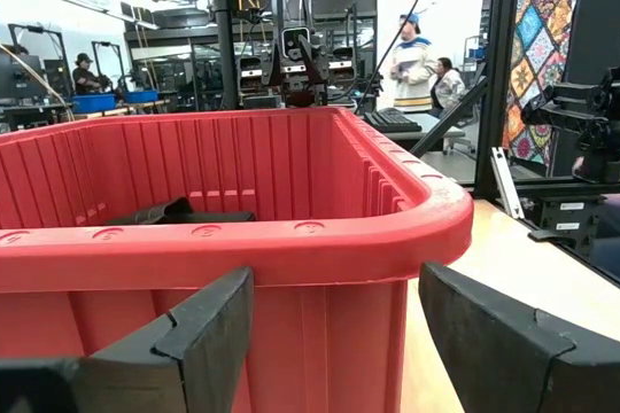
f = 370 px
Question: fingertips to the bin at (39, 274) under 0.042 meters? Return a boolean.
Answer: False

